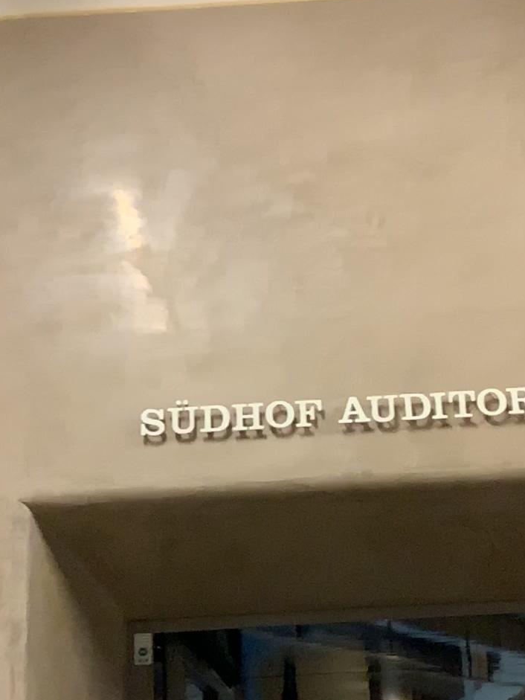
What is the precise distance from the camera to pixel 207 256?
322 centimetres

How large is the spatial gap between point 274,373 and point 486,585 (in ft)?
2.84

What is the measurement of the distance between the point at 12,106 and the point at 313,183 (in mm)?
894

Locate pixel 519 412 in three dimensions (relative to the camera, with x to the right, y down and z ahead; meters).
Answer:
(0.65, 0.16, 2.98)

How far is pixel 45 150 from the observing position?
339cm

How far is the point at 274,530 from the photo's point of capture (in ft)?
10.0

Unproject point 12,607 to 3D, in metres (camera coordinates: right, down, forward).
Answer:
(-0.61, 0.62, 2.83)

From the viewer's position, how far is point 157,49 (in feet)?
11.6

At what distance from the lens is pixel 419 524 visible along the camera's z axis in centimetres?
306

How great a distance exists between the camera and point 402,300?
10.3 feet

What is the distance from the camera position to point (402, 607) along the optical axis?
333cm

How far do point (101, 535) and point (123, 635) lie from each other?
41 cm

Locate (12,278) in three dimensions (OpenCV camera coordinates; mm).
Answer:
(-668, -188, 3214)

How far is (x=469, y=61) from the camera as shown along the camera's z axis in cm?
346

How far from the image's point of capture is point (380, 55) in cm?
348
